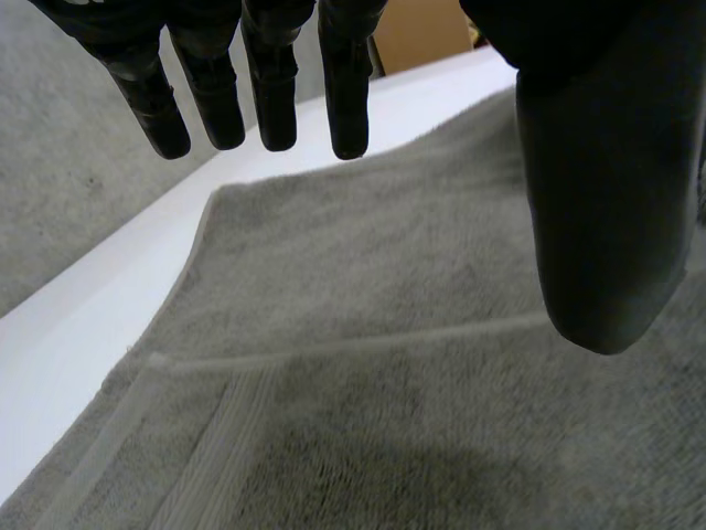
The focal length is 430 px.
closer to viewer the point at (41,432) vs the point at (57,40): The point at (41,432)
